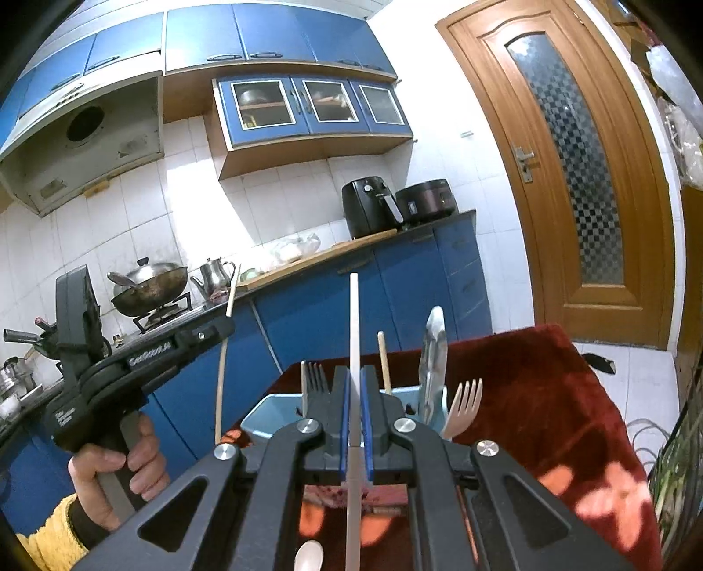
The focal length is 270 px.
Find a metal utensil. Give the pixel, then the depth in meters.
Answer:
(433, 351), 0.200 meters

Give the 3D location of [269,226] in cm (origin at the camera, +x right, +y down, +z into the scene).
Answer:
(-40.5, -38.4, 124.3)

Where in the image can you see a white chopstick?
(353, 316)

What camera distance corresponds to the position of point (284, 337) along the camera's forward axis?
30.89 inches

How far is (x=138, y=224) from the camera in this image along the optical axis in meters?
0.88

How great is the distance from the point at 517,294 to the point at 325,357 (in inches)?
44.98

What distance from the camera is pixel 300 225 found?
52.61 inches

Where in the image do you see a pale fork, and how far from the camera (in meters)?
[465,402], 0.160 meters

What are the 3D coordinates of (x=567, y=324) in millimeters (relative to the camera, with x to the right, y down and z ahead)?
(1149, 107, 1100)

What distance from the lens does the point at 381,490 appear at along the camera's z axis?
7.35 inches

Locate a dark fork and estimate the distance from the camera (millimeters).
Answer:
(315, 377), 241 millimeters

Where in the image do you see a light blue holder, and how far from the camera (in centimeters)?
[268, 410], 26.9 centimeters

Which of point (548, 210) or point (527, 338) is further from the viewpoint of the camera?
point (548, 210)

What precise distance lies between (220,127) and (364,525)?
48.81 inches

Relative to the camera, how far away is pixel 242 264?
1.18 meters

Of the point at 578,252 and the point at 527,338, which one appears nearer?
the point at 527,338

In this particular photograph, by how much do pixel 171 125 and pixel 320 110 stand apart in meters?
0.76

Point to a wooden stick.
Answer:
[383, 359]

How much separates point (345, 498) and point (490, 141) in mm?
1509

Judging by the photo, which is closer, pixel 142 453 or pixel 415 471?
pixel 415 471

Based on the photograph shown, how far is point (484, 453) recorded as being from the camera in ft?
0.21

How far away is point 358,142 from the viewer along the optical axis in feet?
4.12

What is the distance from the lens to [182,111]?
0.85 m
